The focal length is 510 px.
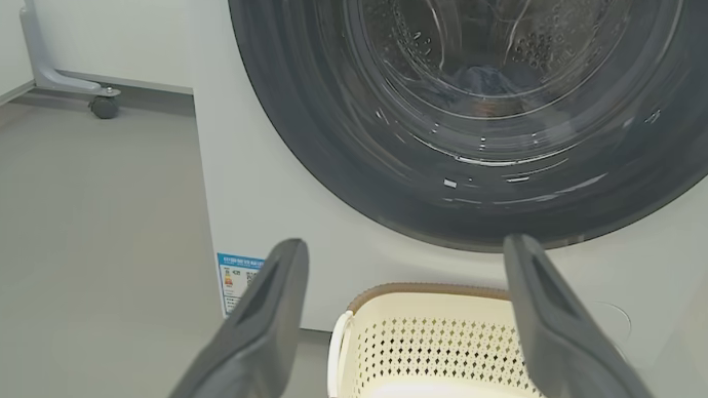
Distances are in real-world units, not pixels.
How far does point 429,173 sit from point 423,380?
26.7 centimetres

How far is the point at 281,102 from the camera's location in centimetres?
41.7

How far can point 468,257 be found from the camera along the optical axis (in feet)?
1.855

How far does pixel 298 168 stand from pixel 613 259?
1.118ft

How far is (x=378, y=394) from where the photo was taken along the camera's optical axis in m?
0.585

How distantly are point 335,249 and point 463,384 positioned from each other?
215mm

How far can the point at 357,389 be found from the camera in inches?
22.42

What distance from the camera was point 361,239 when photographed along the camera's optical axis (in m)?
0.564

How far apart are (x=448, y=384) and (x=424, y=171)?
0.903 ft

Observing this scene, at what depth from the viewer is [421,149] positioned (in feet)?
1.496

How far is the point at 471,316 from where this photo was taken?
554mm

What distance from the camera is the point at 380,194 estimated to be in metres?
0.462

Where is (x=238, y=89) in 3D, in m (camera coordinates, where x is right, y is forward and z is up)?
(-0.106, 0.470, 0.102)

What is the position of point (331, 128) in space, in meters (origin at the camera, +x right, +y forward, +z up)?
(-0.018, 0.433, 0.061)

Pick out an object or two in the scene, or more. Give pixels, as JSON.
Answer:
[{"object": "clothes", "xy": [486, 79]}]
